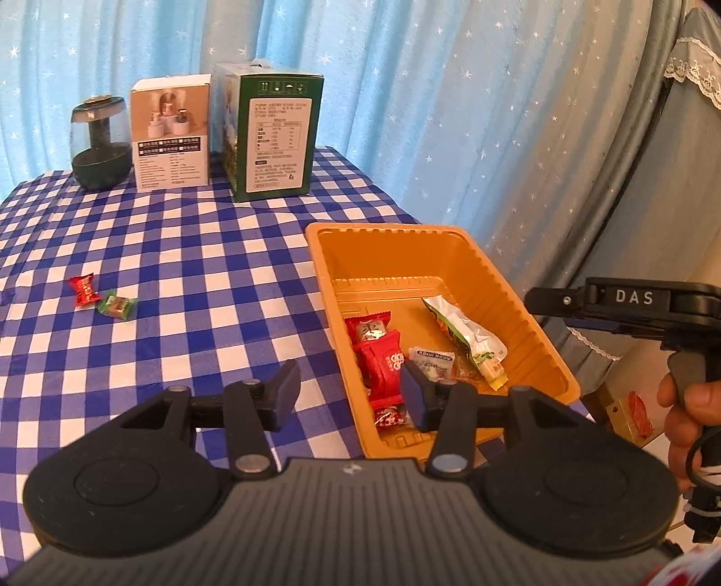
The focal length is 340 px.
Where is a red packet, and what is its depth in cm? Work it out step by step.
Position in the image: (381, 357)
Opposite edges: (376, 339), (395, 405)
Apparent span = sqrt((395 - 376)^2 + (405 - 339)^2) = 69 px
Actual span: about 6.0 cm
Depth = focal length * actual span / apparent span = 340 * 6.0 / 69 = 29.6 cm
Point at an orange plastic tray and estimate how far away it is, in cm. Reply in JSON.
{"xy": [369, 267], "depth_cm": 41.1}
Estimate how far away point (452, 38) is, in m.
0.64
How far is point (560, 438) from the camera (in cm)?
6.0
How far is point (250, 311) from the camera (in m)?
0.35
